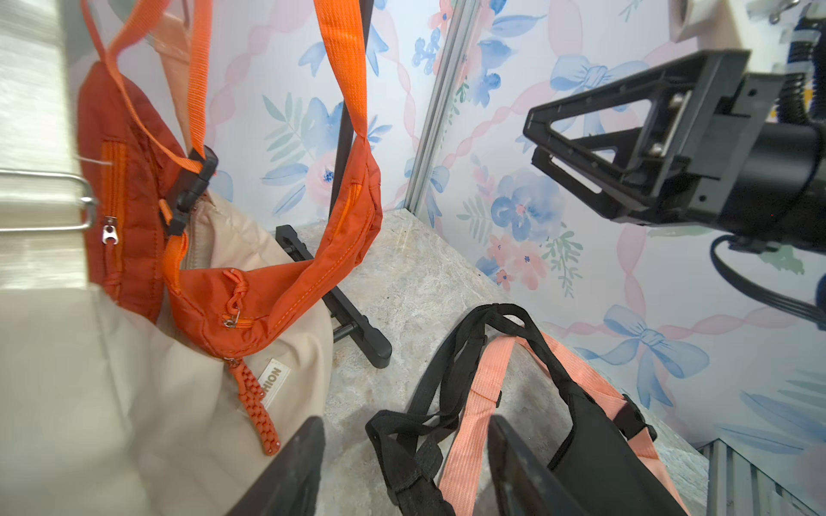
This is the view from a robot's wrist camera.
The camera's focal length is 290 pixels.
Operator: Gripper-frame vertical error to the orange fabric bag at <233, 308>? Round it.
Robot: down by 8 centimeters
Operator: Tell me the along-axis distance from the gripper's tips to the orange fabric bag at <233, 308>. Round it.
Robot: ~17 centimeters
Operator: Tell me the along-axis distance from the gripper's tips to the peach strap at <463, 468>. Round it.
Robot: ~13 centimeters
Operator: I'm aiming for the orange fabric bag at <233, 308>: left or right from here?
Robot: left
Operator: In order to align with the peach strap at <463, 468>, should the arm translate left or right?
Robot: right
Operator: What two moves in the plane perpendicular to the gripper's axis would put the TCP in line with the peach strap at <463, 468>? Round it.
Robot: right by 6 centimeters, down by 25 centimeters
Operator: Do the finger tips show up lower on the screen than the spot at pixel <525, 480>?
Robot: no
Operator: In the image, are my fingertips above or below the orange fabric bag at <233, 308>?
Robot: below
